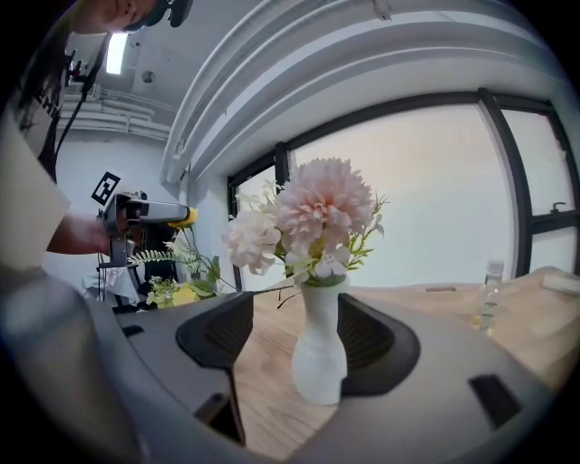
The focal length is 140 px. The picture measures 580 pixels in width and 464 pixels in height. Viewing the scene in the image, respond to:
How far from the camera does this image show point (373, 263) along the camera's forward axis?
2.708 ft

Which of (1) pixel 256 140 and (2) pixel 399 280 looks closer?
(2) pixel 399 280

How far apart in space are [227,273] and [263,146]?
1570 mm

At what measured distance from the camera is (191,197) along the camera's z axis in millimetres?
1941

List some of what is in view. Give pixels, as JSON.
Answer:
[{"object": "white vase", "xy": [320, 348]}]

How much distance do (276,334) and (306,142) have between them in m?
1.29

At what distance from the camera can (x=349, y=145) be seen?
0.87m

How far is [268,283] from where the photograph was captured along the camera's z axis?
1.45 metres

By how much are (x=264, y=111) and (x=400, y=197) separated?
1198mm

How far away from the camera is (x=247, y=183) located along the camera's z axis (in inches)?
60.49

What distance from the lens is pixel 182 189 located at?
5.841 feet

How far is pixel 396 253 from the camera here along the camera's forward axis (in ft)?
2.41

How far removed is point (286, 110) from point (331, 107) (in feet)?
0.99

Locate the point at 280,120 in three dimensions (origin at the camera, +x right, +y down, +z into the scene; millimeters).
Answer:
(-81, -790, 841)

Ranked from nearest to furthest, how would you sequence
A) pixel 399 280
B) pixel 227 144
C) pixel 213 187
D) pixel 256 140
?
pixel 399 280 → pixel 256 140 → pixel 227 144 → pixel 213 187

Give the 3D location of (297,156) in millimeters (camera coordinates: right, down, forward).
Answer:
(55, -666, 1156)

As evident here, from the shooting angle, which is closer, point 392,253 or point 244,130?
point 392,253

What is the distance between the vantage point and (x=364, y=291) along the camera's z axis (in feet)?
1.71
